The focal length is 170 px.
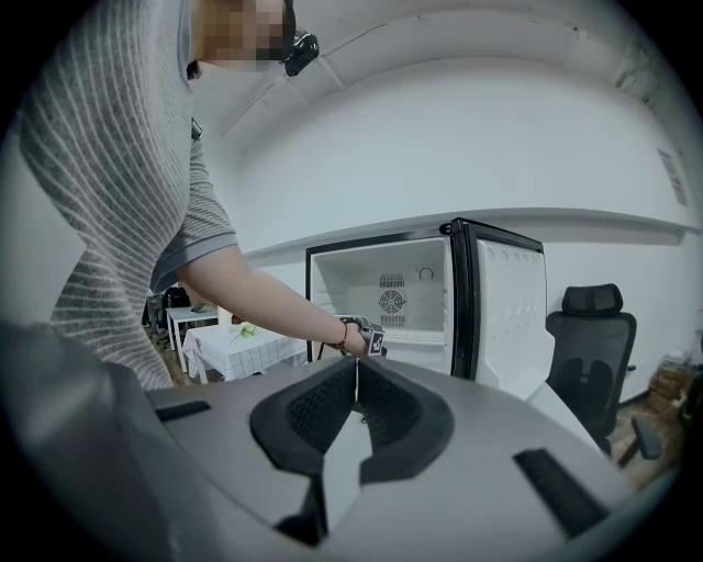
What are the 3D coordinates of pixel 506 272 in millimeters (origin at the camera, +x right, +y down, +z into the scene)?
(327, -14, 283)

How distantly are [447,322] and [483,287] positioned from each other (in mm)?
117

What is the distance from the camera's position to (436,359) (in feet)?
1.641

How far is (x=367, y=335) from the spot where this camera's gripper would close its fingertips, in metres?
0.284

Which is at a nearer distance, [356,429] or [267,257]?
[356,429]

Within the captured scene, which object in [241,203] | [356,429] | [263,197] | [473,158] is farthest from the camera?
[241,203]

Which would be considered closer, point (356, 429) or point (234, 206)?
point (356, 429)

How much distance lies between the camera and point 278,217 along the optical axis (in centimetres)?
144.6

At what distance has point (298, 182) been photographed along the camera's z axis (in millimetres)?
1348

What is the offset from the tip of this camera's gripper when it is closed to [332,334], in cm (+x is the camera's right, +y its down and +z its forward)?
(-3.7, 5.4, 20.4)

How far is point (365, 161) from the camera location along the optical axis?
41.51 inches

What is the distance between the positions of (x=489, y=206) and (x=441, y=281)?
25.79 inches

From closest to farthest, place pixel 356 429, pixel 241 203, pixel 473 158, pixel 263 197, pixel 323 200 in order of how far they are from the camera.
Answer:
pixel 356 429 < pixel 473 158 < pixel 323 200 < pixel 263 197 < pixel 241 203

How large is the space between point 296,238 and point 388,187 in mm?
825

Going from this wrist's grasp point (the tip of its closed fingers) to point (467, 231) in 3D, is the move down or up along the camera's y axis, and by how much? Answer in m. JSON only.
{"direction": "up", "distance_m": 0.143}

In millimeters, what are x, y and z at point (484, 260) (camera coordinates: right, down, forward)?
(244, -35, 264)

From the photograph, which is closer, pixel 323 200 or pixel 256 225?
pixel 323 200

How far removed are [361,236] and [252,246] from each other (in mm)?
1270

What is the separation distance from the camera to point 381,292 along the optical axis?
0.606 m

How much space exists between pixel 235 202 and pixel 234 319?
1679 millimetres

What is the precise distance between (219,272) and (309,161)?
1.558 meters

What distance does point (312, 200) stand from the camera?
4.121 feet

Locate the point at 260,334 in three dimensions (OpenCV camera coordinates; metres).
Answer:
(-0.763, 0.448, 1.198)

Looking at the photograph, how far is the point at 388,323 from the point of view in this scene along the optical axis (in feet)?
1.937

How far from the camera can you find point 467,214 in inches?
32.35

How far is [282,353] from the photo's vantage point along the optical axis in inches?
44.07

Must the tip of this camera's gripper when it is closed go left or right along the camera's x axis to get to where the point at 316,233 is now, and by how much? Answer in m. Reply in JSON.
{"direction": "left", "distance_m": 0.283}
